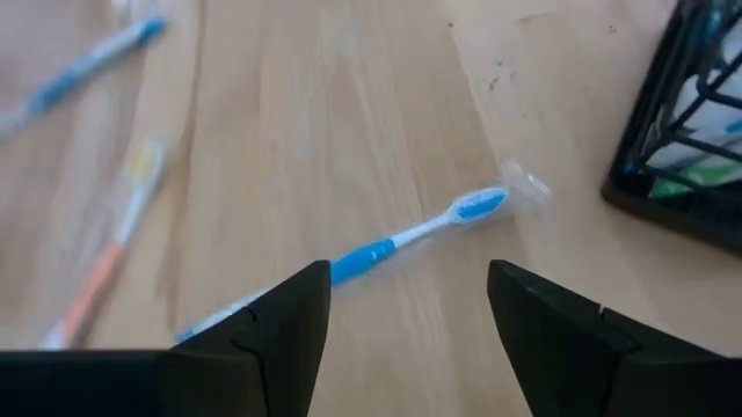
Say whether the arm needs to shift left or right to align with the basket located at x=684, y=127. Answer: It's right for the basket located at x=684, y=127.
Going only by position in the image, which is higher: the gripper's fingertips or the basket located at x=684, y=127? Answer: The basket located at x=684, y=127 is higher in the image.
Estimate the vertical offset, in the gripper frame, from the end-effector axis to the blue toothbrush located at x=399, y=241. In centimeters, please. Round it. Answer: Move the gripper 3 cm down.
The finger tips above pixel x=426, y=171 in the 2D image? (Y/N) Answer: N.
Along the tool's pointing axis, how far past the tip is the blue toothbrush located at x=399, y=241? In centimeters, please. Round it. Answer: Something like 9 cm.
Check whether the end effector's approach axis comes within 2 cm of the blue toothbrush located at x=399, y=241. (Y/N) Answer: N.
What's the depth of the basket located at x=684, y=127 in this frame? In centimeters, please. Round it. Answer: Roughly 14 cm.
